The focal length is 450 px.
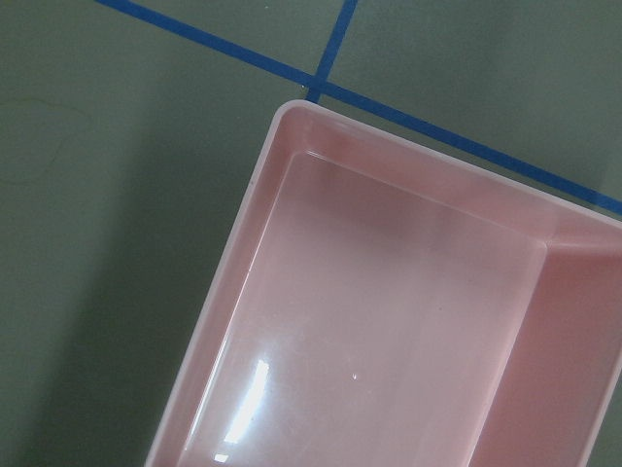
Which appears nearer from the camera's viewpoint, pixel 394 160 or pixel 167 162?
pixel 394 160

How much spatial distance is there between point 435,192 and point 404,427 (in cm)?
18.8

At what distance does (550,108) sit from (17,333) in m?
0.46

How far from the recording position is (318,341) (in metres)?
0.35

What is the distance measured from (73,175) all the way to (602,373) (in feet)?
1.29

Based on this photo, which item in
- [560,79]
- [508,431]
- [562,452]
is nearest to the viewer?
[562,452]

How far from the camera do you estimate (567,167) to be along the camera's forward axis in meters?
0.36

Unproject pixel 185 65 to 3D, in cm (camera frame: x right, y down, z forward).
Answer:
(-9.9, -13.0, 35.0)

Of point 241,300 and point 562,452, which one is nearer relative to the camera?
point 562,452

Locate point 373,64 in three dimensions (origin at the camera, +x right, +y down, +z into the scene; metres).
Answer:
(0.048, -0.132, 0.354)

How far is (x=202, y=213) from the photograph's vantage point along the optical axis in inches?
13.85

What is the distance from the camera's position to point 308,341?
1.161ft

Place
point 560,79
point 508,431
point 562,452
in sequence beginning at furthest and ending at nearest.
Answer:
point 560,79 → point 508,431 → point 562,452

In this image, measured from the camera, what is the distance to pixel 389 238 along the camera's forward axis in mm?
355

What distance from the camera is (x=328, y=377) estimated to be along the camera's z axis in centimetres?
35.5

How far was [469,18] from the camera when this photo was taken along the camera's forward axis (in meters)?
0.36

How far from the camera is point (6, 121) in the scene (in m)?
0.35

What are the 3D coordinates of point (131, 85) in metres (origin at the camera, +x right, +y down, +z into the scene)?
(-0.140, -0.114, 0.349)

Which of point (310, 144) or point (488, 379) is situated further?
point (488, 379)

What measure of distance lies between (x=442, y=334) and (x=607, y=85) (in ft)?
0.79

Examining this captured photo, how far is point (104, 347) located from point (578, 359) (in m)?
0.34

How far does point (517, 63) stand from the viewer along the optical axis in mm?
358

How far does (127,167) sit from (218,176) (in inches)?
2.77
